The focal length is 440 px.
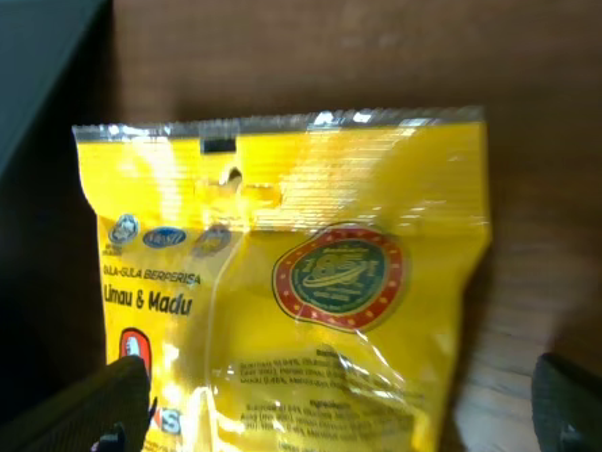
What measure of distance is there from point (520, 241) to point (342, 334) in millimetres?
44

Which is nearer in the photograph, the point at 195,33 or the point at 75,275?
the point at 195,33

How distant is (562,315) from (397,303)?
38 millimetres

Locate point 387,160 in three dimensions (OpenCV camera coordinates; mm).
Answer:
(18, -13, 88)

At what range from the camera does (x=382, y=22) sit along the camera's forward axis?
107 mm

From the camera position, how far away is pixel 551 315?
91 mm

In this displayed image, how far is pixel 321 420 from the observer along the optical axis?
0.090m

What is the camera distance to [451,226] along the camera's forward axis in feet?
0.286

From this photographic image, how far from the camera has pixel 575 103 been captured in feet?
0.282

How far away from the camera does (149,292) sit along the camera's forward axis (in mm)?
117

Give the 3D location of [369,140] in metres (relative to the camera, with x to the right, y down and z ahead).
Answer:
(0.014, -0.017, 0.088)

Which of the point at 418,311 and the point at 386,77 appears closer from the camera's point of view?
the point at 418,311

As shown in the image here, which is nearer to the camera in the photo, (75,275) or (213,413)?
(213,413)

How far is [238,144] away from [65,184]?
11.3 centimetres

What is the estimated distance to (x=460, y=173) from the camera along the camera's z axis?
0.083 m

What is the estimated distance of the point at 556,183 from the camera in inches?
3.49

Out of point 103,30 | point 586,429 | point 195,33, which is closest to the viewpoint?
point 586,429

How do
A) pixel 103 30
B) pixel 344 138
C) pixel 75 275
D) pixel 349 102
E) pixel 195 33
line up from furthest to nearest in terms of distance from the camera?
pixel 75 275 > pixel 103 30 > pixel 195 33 > pixel 349 102 > pixel 344 138

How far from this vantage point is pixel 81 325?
186 mm

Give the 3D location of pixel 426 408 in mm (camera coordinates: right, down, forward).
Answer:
(25, 36, 85)

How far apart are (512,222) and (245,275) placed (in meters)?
0.061

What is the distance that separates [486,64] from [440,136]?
2.6 cm
